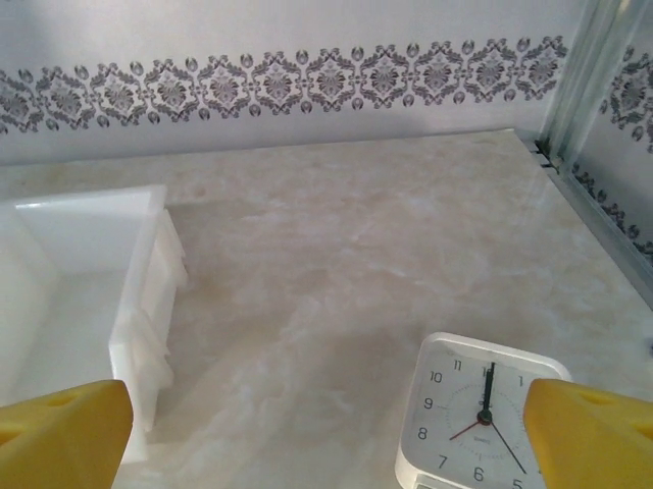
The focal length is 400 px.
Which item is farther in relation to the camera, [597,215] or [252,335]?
[597,215]

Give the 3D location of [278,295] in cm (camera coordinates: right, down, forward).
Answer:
(-3.9, 3.8, 32.4)

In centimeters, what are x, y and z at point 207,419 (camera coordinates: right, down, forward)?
(-7.6, 10.9, 25.5)

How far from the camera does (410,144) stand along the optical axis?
0.475m

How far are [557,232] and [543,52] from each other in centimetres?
21.7

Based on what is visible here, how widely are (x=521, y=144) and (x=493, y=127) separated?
0.045 meters

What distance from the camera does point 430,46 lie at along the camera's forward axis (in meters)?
0.426

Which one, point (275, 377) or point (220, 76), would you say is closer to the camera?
point (275, 377)

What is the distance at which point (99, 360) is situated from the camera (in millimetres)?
286

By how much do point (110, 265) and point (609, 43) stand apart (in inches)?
20.69

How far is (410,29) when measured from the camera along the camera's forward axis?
0.413 metres

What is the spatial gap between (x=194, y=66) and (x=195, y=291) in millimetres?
254

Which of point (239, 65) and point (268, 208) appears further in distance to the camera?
point (239, 65)

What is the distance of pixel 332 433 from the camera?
24.5cm

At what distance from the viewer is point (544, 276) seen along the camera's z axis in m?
0.326

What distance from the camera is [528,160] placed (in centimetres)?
44.3

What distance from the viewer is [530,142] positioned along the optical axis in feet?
1.637
